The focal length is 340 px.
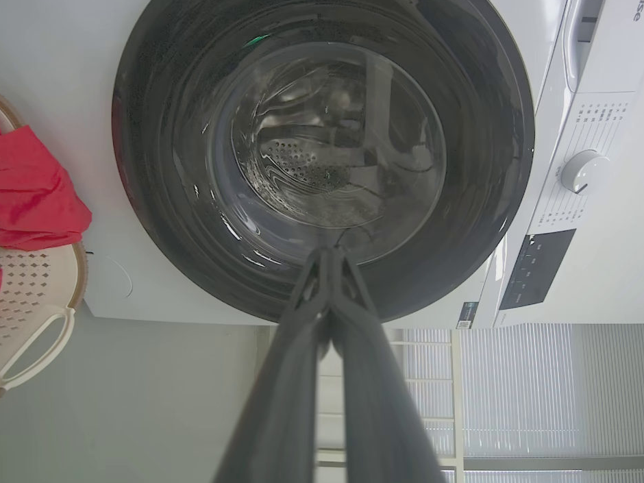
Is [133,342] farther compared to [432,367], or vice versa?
[432,367]

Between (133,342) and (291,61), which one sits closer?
(291,61)

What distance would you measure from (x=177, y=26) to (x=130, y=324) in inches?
27.58

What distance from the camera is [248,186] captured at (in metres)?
0.503

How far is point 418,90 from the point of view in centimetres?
37.5

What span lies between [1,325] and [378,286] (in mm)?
495

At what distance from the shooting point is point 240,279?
506mm

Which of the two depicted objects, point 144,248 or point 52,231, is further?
point 144,248

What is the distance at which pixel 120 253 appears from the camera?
55.9 cm

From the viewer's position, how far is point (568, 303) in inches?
21.73

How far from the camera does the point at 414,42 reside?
329mm

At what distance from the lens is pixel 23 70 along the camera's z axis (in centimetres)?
40.6

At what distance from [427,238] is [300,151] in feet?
0.702

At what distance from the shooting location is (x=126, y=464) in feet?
2.602

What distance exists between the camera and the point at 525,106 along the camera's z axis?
1.113 ft

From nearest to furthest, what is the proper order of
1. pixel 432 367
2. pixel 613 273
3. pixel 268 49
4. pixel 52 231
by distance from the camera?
pixel 268 49
pixel 52 231
pixel 613 273
pixel 432 367

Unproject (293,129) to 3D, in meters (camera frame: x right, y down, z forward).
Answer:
(-0.038, -0.151, 0.451)

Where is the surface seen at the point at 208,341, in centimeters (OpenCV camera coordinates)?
(-39.1, 34.6, 119.0)

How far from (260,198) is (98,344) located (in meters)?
0.502

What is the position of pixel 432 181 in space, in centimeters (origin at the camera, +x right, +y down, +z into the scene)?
(14.5, -7.8, 42.9)

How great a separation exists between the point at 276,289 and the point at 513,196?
0.348m

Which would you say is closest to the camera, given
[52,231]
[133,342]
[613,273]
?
[52,231]

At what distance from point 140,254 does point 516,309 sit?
63.3 centimetres
